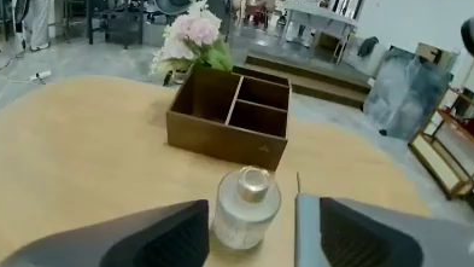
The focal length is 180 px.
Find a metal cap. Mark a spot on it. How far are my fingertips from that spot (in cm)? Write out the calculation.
Where the fingertips would meet: pixel (275, 192), depth ≈ 11.0 cm
Metal cap: pixel (253, 183), depth ≈ 15.7 cm
Ahead = object depth − fingertip depth = 15.7 − 11.0 = 4.7 cm
Right of the fingertips ≈ -1.6 cm
Down from the fingertips ≈ 1.4 cm
Total distance = √(ahead² + right² + down²) = √(4.7² + (-1.6)² + 1.4²) = 5.2 cm
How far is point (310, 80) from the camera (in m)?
2.04
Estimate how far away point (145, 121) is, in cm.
31.5
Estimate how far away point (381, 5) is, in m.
2.40
